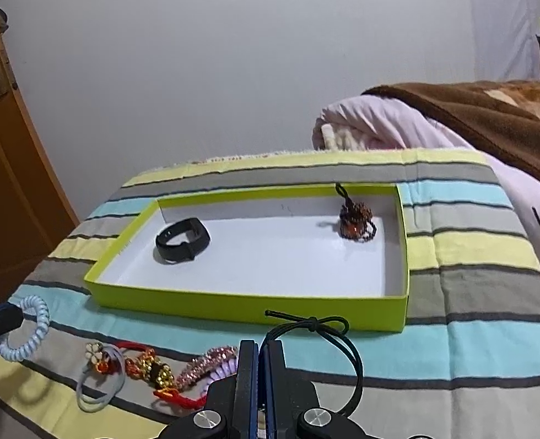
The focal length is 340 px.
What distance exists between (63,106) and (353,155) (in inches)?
49.15

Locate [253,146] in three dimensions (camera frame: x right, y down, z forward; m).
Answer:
(-0.071, -0.317, 1.450)

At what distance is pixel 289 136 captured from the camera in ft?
4.807

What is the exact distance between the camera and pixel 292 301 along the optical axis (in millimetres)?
218

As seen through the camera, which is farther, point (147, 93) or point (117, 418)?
point (147, 93)

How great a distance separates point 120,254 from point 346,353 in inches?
9.98

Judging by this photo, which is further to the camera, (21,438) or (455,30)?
(455,30)

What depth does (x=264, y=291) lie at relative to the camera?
273mm

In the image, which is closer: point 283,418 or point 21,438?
point 283,418

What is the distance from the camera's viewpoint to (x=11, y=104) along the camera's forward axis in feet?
2.596

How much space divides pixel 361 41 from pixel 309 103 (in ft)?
1.260

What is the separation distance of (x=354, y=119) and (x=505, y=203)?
0.445 meters

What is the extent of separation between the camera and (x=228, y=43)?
47.98 inches

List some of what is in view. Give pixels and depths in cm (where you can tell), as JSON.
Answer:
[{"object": "lime green tray", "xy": [248, 308], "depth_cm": 23.4}, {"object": "black wristband", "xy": [183, 240]}, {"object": "grey hair tie", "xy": [100, 389]}, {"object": "black cord necklace", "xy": [347, 359]}]

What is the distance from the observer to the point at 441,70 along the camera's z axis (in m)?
1.455

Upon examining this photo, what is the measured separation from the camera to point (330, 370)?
0.199 meters

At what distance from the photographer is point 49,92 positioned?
111.5cm

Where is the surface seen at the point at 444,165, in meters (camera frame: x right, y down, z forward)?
(0.224, -0.075, 0.393)
